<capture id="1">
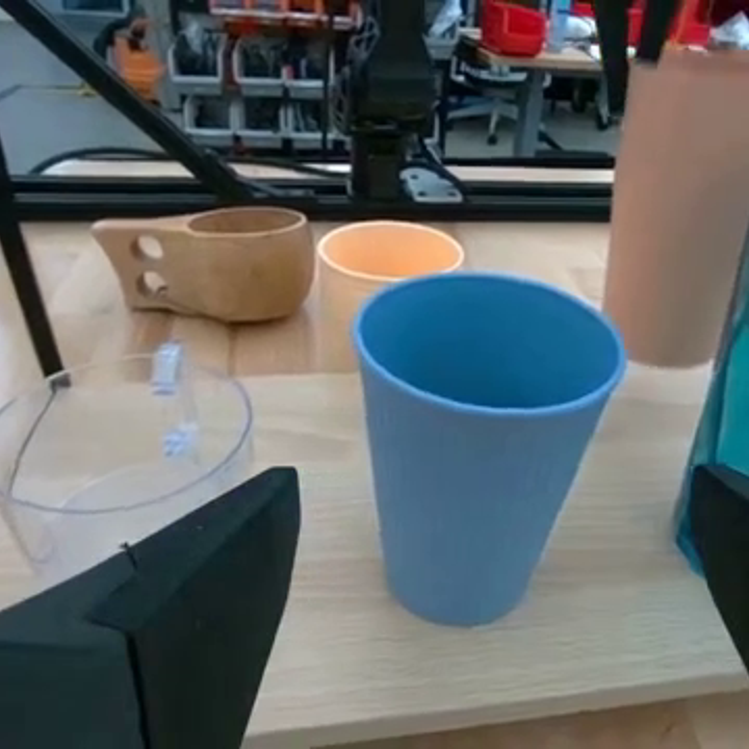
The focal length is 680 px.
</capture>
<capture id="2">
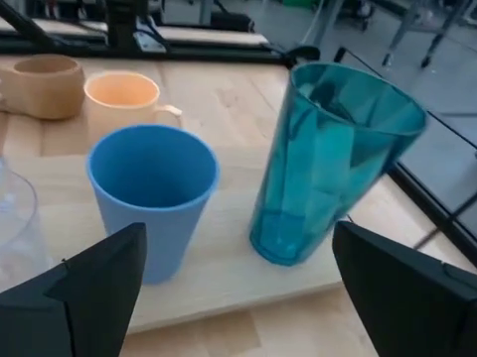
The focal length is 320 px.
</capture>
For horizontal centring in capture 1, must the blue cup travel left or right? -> Left.
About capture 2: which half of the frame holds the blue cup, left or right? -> Left.
